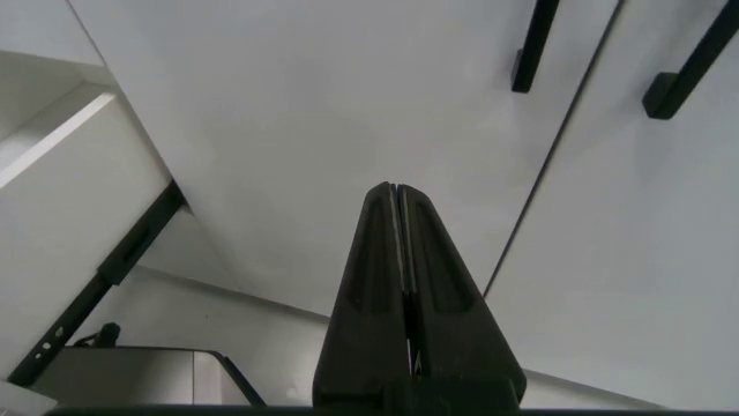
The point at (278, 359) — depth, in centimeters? About 70.7cm
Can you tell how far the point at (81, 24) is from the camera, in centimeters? About 31.2cm
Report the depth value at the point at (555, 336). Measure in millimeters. About 535mm
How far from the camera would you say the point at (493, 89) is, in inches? About 10.7in
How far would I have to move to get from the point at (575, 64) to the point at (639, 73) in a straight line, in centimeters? About 3.9cm
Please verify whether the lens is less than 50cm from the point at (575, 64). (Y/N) Y
